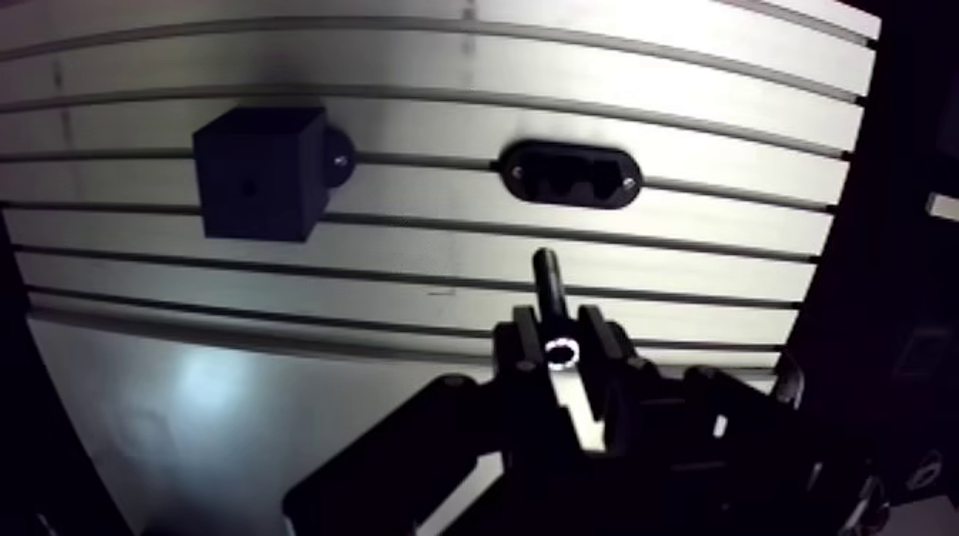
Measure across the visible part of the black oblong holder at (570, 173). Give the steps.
Actual size ≈ 4.5 cm
Edge pixels: (564, 206), (571, 143)
Size in pixels = √((571 - 564)² + (206 - 143)²) = 63 px
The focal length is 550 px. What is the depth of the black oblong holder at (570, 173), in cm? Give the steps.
Depth = focal length × actual size / size in pixels = 550 × 4.5 / 63 = 39.3 cm
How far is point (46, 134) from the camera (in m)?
0.376
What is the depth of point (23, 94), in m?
0.356
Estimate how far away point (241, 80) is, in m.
0.359
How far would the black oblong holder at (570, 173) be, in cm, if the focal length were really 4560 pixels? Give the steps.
Depth = focal length × actual size / size in pixels = 4560 × 4.5 / 63 = 325.7 cm
